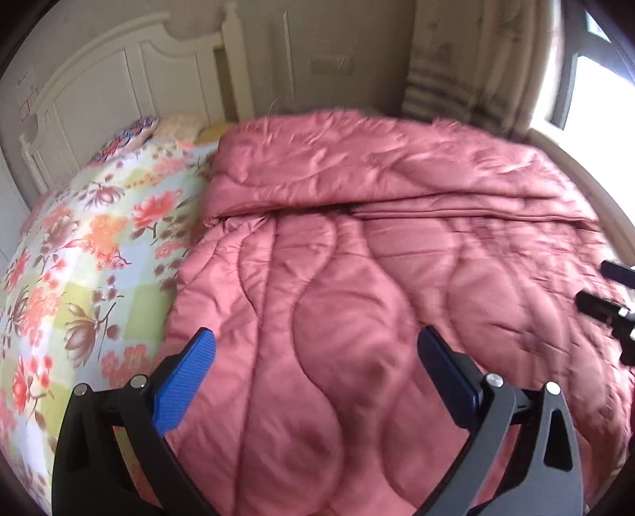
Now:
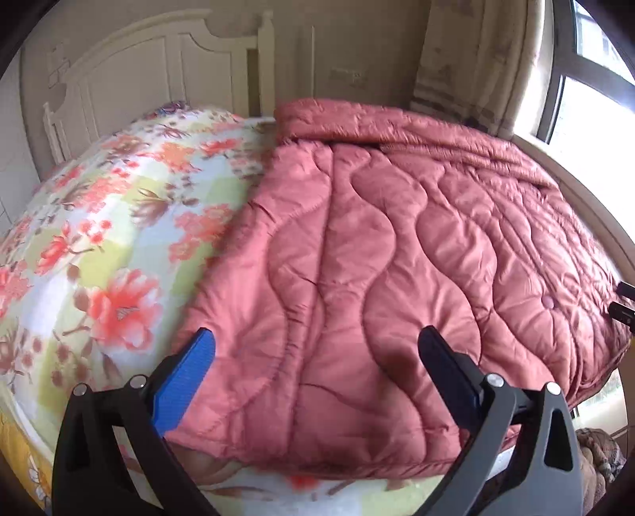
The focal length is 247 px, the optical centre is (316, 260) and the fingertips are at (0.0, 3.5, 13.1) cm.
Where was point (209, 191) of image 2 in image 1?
[129, 313]
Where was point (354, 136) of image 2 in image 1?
[307, 203]
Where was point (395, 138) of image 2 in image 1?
[376, 194]
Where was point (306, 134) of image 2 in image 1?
[235, 211]
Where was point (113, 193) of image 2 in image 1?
[46, 316]
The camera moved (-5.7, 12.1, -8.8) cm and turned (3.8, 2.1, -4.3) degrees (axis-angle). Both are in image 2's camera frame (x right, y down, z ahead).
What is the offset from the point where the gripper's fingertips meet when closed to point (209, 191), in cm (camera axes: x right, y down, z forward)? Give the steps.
In image 1: (129, 313)
Lens distortion: too large to triangulate
Estimated depth: about 24.9 cm
Right of the camera: about -11.9 cm
Down from the camera: about -7.8 cm
From the fingertips = (right, down, depth) - fingertips = (-11.9, -7.8, 24.9) - (0.0, 3.5, 13.1) = (-11.9, -11.3, 11.8) cm
Would closing now pinch that exact spot? no
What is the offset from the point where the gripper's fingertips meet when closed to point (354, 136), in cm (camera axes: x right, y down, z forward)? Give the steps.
In image 1: (307, 203)
Lens distortion: too large to triangulate
Estimated depth: about 27.5 cm
Right of the camera: about 4.6 cm
Down from the camera: about -15.4 cm
From the fingertips = (right, down, depth) - fingertips = (4.6, -15.4, 27.5) - (0.0, 3.5, 13.1) = (4.6, -18.9, 14.4) cm
Would closing now pinch that exact spot? no
